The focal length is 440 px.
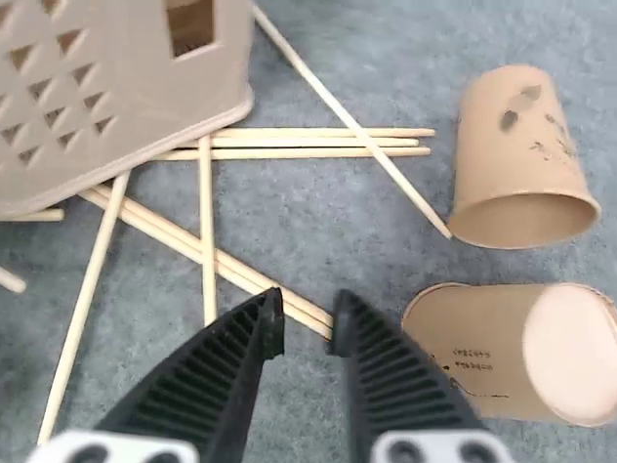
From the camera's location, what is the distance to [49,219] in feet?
0.721

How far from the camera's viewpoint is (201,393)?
0.091 metres

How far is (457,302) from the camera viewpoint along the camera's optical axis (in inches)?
8.33

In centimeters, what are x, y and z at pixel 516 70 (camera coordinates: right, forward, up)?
(11.6, 24.4, 8.9)

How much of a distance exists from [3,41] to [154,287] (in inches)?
4.93

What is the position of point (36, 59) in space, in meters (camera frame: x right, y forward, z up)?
(-0.088, 0.145, 0.056)

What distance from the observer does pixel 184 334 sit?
221 millimetres

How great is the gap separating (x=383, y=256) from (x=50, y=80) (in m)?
0.178

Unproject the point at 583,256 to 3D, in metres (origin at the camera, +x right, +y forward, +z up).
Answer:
(0.177, 0.281, -0.016)

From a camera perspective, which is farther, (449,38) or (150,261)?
(449,38)

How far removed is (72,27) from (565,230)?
25.2 centimetres

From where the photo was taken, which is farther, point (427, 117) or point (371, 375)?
point (427, 117)

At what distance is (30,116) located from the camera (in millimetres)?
164

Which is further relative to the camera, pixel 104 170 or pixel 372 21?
pixel 372 21

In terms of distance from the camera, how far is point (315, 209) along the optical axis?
0.828ft

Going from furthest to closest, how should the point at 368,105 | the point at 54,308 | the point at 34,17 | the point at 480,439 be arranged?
the point at 368,105
the point at 54,308
the point at 34,17
the point at 480,439

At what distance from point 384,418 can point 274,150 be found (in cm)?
18.9

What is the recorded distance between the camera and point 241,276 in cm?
23.0

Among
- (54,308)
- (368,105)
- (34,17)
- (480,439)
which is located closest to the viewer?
(480,439)

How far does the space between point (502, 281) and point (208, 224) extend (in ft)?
0.576

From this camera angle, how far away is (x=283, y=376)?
225 millimetres

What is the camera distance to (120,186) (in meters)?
0.227

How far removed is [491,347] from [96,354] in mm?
178
